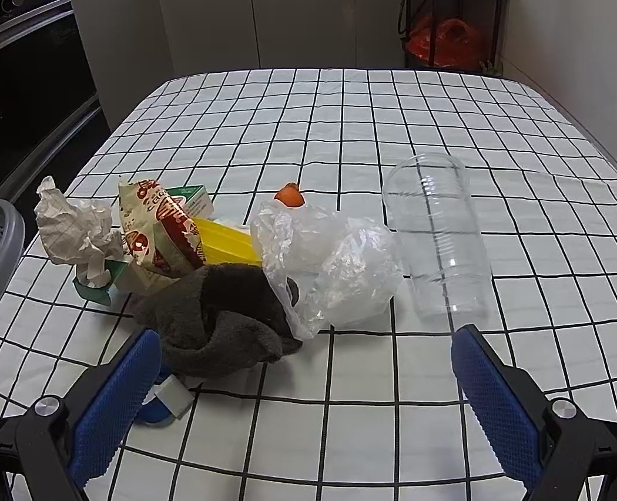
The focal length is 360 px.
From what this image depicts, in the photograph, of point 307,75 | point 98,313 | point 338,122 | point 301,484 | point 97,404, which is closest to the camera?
point 97,404

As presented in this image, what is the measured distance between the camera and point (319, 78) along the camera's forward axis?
0.524 metres

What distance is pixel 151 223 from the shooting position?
0.201 metres

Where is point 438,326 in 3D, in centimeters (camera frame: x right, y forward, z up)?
(8.3, 22.0, -5.0)

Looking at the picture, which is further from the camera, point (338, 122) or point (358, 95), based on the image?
point (358, 95)

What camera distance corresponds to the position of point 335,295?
0.205 meters

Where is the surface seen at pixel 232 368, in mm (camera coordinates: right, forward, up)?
(-38, 172, -59)

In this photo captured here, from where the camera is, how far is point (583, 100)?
1.546 feet

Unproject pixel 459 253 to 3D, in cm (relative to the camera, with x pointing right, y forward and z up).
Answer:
(11.6, 26.2, -0.3)

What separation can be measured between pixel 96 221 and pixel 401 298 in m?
0.206

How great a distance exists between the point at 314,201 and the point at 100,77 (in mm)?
860

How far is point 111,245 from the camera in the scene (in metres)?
0.207

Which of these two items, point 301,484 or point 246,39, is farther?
point 246,39

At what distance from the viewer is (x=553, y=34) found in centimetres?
51.0

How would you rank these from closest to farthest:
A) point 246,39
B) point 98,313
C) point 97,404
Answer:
1. point 97,404
2. point 98,313
3. point 246,39

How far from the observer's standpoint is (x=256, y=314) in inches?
7.60

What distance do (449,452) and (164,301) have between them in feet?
0.564

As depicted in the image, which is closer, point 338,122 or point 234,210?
point 234,210

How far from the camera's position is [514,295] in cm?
22.9

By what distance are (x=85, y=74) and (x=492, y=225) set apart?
0.962m

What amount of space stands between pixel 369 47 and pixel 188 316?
1.233 metres

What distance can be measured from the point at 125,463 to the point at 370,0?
1303 millimetres

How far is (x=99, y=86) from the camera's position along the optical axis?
0.798 metres
